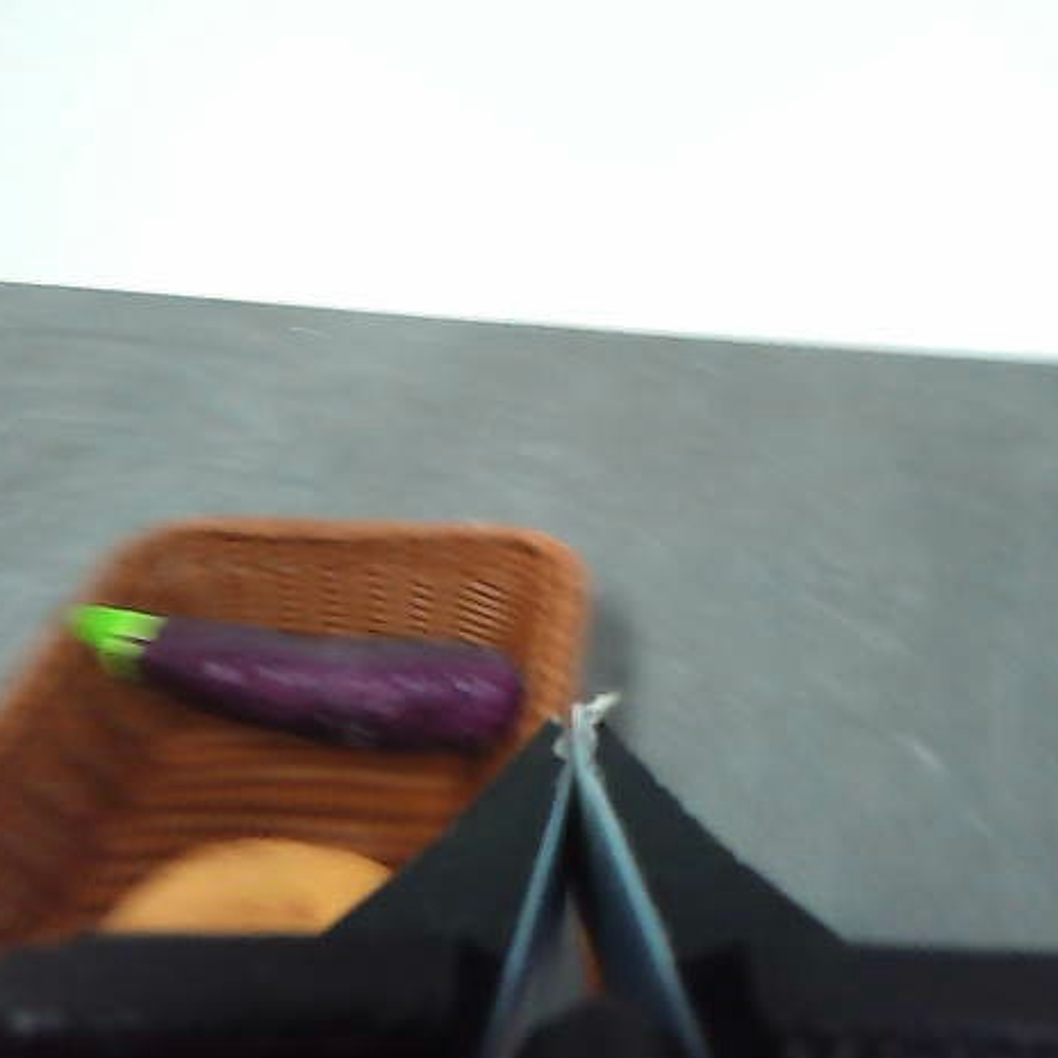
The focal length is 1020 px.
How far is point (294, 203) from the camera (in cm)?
72.2
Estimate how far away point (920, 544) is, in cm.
52.8
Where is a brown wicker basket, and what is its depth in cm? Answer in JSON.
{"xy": [85, 779], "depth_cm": 35.9}
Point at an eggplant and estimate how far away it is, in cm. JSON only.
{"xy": [358, 692], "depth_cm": 34.2}
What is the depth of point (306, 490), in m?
0.564
